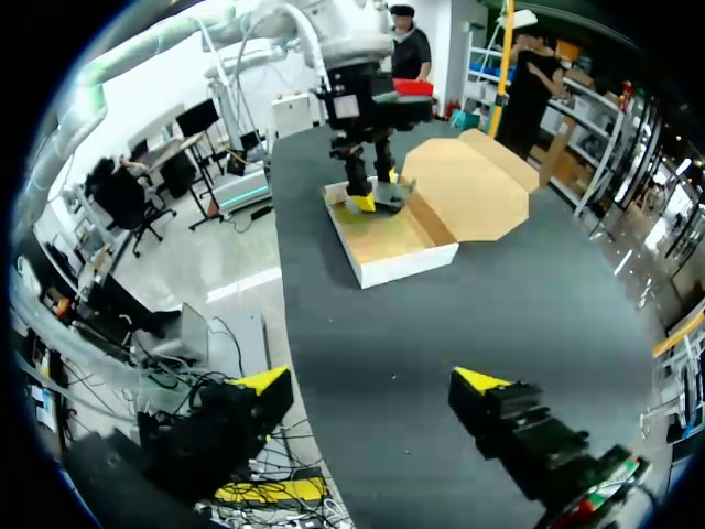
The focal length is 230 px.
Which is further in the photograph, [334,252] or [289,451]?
[289,451]

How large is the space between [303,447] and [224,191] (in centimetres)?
171.5

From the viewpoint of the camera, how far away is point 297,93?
7.328 ft

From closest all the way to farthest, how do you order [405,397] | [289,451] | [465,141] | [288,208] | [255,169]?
1. [405,397]
2. [465,141]
3. [288,208]
4. [289,451]
5. [255,169]

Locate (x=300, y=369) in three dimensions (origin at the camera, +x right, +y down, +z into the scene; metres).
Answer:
(-0.079, 0.102, 0.247)

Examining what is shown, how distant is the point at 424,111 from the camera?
0.181 meters

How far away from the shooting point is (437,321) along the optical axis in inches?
10.99

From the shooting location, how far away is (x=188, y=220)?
1.683m

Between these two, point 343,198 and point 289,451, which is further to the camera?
point 289,451

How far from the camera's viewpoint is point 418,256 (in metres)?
0.293

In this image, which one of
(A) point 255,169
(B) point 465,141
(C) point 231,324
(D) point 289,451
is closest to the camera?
(B) point 465,141

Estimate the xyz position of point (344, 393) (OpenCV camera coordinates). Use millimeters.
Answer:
(-26, 123, 232)

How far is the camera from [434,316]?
0.283 m

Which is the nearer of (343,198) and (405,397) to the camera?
(405,397)

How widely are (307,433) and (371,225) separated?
848mm

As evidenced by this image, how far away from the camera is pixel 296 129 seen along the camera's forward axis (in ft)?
7.727

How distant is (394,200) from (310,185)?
255 millimetres

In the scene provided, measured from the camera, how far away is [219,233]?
1.530m

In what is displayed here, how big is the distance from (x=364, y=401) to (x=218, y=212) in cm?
191.1

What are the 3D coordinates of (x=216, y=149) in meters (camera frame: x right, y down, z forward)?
(-1.592, -1.395, 1.740)

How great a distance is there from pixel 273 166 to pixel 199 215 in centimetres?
181.7

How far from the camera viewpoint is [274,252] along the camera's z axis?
1.378m

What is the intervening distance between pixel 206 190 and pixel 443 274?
271.3 cm
